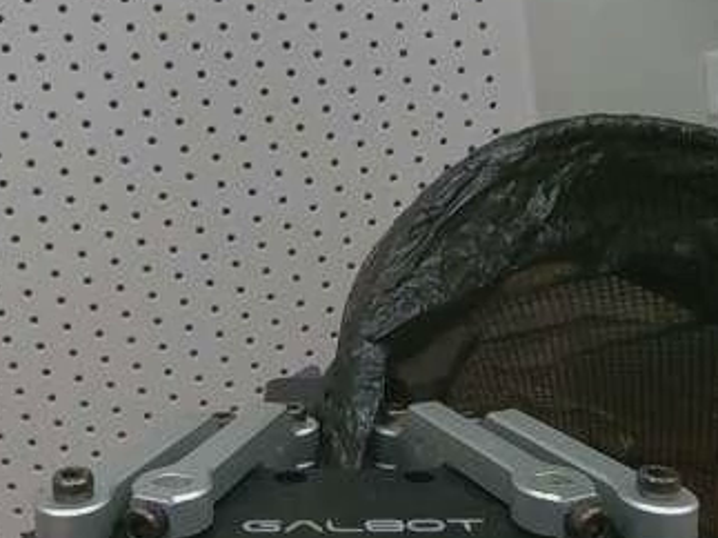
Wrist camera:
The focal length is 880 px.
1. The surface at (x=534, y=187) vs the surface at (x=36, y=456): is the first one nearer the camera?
Yes.
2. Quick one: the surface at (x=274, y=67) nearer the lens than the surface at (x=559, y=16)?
Yes.
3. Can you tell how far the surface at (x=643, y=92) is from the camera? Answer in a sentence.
In camera coordinates, the surface at (x=643, y=92) has a depth of 1.142 m.
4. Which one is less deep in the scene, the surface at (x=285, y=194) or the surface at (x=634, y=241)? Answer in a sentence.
In the depth comparison of the surface at (x=285, y=194) and the surface at (x=634, y=241), the closer one is the surface at (x=634, y=241).
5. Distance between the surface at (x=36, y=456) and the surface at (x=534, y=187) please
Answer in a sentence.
The estimated distance from the surface at (x=534, y=187) to the surface at (x=36, y=456) is 0.374 m.
